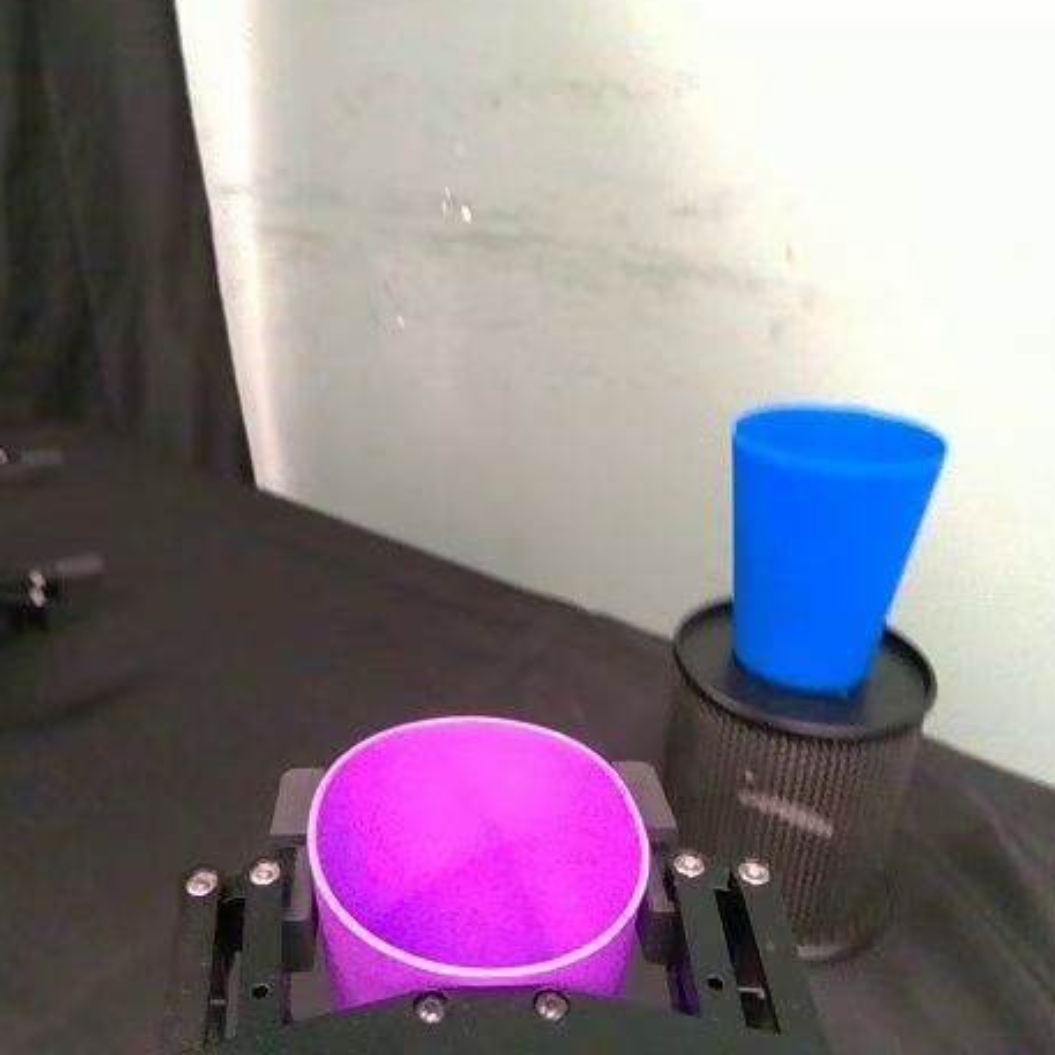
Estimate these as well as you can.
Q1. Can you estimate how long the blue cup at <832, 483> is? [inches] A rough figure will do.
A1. 4 in

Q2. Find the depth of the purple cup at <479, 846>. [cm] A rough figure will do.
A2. 17 cm

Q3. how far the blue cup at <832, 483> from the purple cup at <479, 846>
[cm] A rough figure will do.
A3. 16 cm

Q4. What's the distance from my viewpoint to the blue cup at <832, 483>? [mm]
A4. 259 mm

